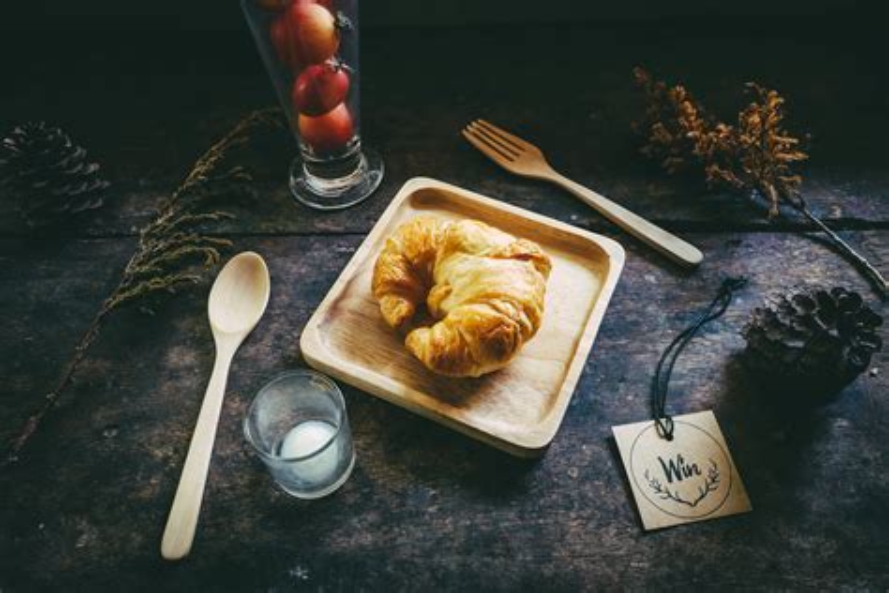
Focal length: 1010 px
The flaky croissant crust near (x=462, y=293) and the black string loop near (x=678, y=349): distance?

roughly 14.2 centimeters

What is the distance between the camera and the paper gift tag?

57.3 centimeters, roughly.

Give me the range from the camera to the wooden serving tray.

That's 59.2 centimeters.

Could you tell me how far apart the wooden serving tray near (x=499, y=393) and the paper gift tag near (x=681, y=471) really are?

Looks like 11.2 centimeters.

